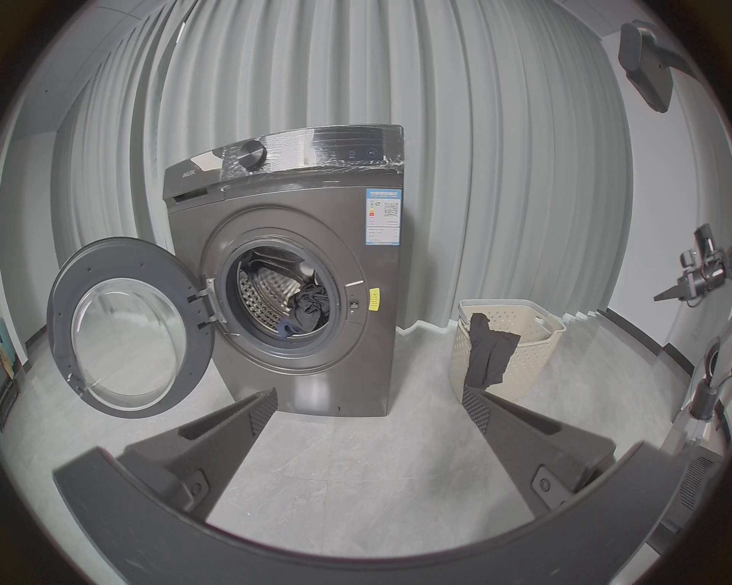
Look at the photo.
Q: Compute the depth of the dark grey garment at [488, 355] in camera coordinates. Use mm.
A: ~501 millimeters
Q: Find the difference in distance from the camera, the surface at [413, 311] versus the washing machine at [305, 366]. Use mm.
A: ~588 millimeters
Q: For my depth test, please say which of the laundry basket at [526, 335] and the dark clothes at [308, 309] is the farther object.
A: the laundry basket
